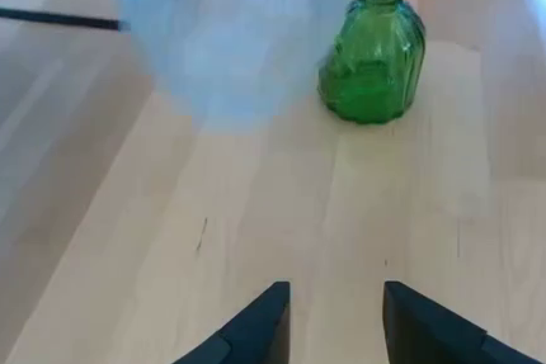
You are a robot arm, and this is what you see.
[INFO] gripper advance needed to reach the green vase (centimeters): 16
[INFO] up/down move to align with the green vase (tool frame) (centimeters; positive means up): +6
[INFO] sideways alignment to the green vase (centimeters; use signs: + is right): +3
